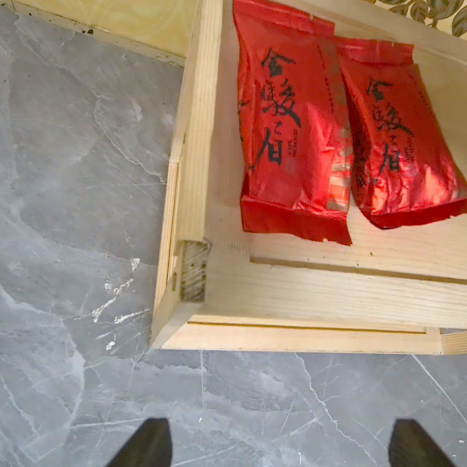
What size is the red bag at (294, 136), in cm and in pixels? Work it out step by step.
True size: about 10.3 cm
Edge pixels: (290, 7), (298, 236)
Size in the image = sqrt((298 - 290)^2 + (236 - 7)^2) = 229 px
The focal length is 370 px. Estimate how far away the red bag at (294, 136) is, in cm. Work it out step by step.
Depth = focal length * true size / size in the image = 370 * 10.3 / 229 = 16.6 cm
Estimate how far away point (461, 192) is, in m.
0.18
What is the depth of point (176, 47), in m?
0.44
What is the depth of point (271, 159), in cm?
14.4
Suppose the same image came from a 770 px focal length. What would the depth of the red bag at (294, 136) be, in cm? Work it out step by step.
Depth = focal length * true size / size in the image = 770 * 10.3 / 229 = 34.6 cm
